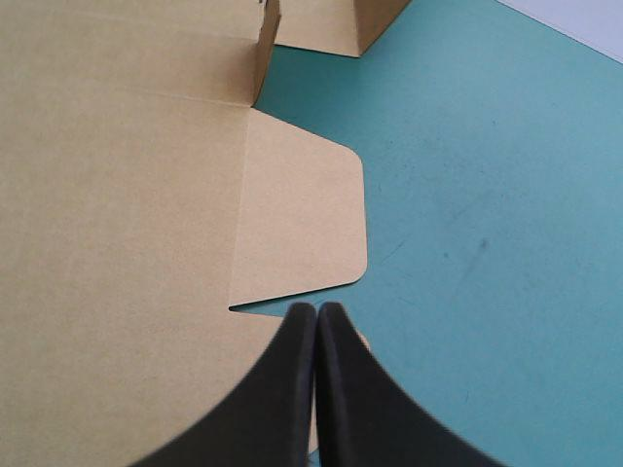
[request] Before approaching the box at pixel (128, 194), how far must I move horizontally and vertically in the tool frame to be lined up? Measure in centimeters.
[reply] Go 13.6 centimeters left and 4.0 centimeters down.
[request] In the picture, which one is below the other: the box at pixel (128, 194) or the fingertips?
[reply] The fingertips appear below the box at pixel (128, 194) in the picture.
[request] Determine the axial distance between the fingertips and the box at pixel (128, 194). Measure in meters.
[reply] That'd be 0.232 meters.
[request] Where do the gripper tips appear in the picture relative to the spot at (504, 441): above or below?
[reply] The gripper tips appear above the spot at (504, 441) in the picture.
